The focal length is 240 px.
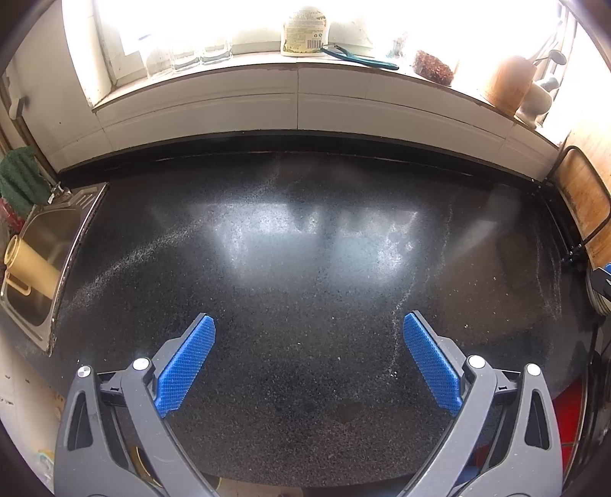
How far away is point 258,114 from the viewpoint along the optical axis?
35.2cm

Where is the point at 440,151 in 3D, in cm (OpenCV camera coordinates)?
(26.2, -18.8, 37.5)

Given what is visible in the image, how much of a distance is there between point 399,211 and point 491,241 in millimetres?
191

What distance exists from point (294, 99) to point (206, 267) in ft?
0.958

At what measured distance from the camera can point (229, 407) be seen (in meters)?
0.201

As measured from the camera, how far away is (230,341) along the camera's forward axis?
0.239 m

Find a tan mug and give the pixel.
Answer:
(31, 268)

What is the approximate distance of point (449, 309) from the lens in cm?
26.2

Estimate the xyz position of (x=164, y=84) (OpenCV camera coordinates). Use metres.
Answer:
(-0.244, -0.281, 0.273)

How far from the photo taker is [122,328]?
0.231 meters

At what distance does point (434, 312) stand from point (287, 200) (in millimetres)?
259

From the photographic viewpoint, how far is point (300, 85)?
0.304 metres

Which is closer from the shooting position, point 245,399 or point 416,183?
point 245,399

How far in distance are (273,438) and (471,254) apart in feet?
1.227

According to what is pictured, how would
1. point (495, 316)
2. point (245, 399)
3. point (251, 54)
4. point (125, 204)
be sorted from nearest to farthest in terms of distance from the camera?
1. point (245, 399)
2. point (495, 316)
3. point (251, 54)
4. point (125, 204)

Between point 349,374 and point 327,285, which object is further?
point 327,285

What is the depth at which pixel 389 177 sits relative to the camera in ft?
1.242

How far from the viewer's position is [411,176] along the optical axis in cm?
38.6
